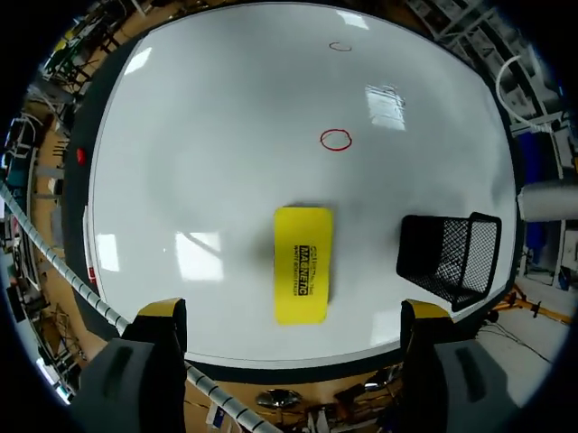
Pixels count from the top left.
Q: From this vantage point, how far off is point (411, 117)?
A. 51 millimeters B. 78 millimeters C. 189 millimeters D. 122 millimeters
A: C
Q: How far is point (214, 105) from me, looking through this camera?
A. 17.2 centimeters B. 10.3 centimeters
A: A
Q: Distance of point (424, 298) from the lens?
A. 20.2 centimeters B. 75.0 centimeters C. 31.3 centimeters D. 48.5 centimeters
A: A
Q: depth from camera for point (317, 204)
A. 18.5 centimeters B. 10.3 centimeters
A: A
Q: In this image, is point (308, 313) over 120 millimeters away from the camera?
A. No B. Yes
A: B
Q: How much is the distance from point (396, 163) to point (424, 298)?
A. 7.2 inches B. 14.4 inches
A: A
